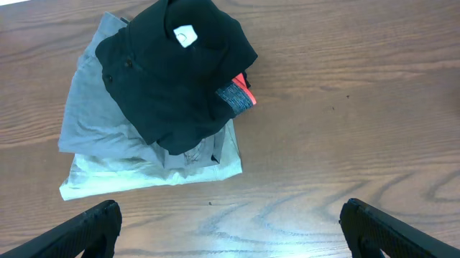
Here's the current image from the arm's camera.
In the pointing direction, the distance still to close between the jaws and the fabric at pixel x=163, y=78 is 26.7 centimeters.
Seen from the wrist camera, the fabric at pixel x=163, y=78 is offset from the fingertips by 9.9 centimeters left.
